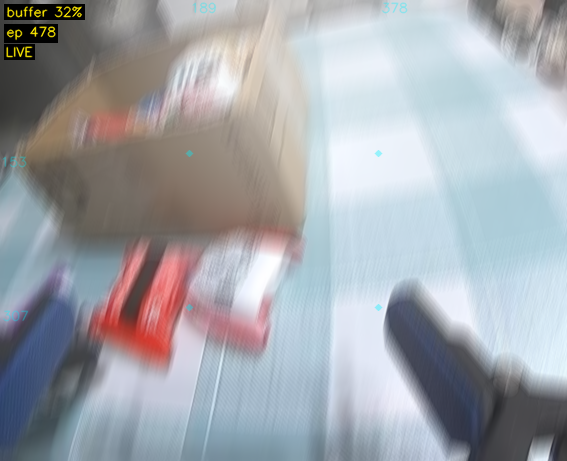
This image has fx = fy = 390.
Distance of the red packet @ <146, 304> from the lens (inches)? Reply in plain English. 9.3 inches, roughly.
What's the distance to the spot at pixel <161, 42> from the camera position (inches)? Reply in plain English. The spot at pixel <161, 42> sits about 13.3 inches away.
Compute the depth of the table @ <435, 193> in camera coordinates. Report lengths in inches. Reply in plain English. Close to 10.6 inches.
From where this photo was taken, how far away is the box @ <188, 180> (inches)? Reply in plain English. Depth: 9.6 inches.
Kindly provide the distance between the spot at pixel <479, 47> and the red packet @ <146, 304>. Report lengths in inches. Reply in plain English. About 17.0 inches apart.
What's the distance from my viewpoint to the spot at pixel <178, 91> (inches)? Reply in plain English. It's roughly 8.9 inches from the lens.
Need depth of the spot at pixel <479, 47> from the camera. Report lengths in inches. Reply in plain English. About 14.8 inches from the camera.
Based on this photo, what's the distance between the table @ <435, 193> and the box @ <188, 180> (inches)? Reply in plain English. About 6.9 inches, straight-line.
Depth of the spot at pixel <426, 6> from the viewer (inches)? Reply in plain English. Depth: 19.0 inches.
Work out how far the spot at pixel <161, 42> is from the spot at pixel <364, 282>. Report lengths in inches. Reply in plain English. ~11.5 inches
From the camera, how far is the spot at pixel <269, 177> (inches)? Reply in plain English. It's about 9.3 inches away.
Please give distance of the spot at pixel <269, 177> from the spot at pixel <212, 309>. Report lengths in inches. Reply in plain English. Approximately 3.5 inches.
